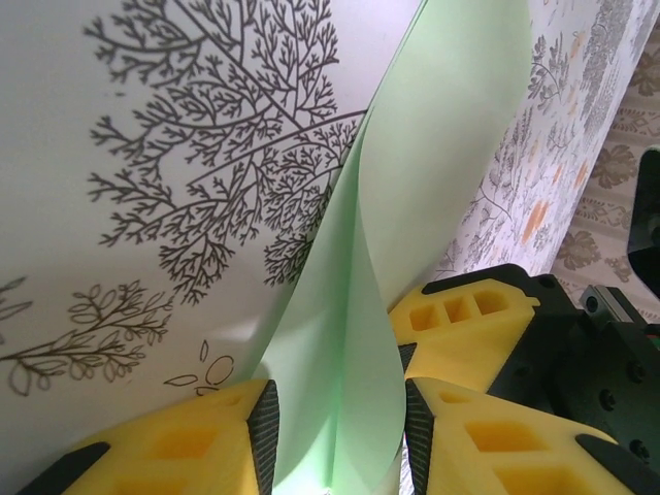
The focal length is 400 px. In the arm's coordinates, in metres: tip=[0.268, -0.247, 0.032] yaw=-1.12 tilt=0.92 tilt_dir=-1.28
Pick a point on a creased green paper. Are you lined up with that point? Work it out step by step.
Creased green paper: at (450, 93)
Where the gripper would land, going straight down: (282, 357)
Offset right in the image ≈ 0.079 m
Offset up in the image ≈ 0.052 m
Image right, in the arm's axes = (cos(yaw), sin(yaw)) = (cos(-1.12), sin(-1.12)) = (0.436, -0.900)
Image up, in the arm's axes = (-sin(yaw), cos(yaw)) = (0.900, 0.436)
Move = offset right * image right + offset up * image up = 0.079 * (0.436, -0.900) + 0.052 * (0.900, 0.436) = (0.081, -0.048) m
Goal = tip + move = (0.268, -0.247) + (0.081, -0.048) = (0.349, -0.295) m
Length of the move = sqrt(0.081^2 + (-0.048)^2) = 0.094 m
Lined up (within 0.02 m)? 0.094 >= 0.02, so no
